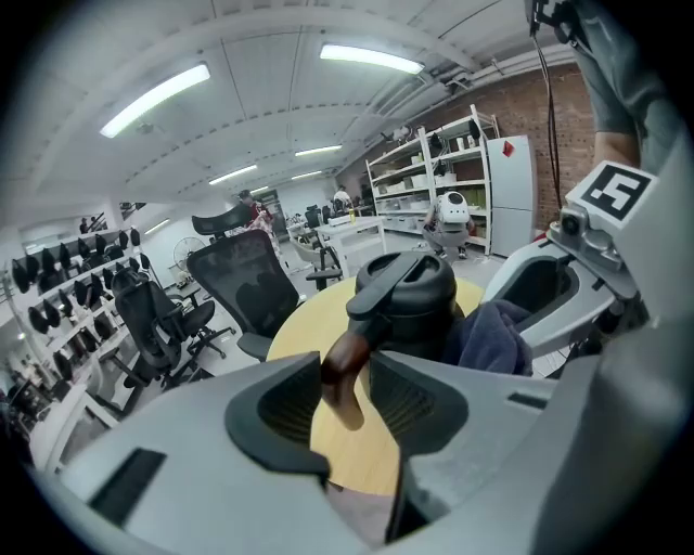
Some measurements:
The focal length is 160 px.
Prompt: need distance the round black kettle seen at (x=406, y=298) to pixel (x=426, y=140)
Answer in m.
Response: 3.23 m.

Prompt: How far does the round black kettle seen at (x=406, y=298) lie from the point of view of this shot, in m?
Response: 0.11 m.

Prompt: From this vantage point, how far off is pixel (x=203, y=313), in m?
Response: 1.36 m.

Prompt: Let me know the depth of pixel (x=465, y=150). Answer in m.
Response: 1.56 m.

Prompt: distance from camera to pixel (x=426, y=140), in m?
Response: 2.08 m.

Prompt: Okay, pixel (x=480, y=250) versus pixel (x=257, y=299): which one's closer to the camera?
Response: Pixel (x=257, y=299).

